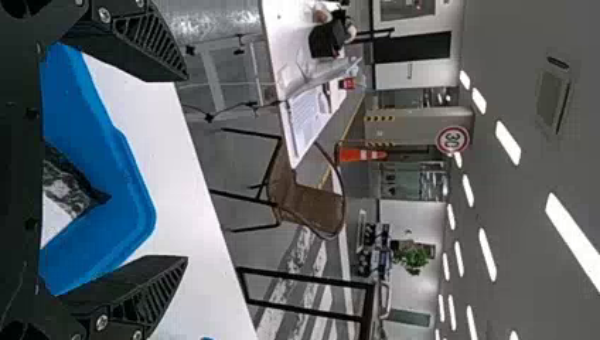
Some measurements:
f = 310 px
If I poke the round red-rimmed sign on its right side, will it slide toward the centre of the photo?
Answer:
Yes
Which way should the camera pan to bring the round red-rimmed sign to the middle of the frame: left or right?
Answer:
Right
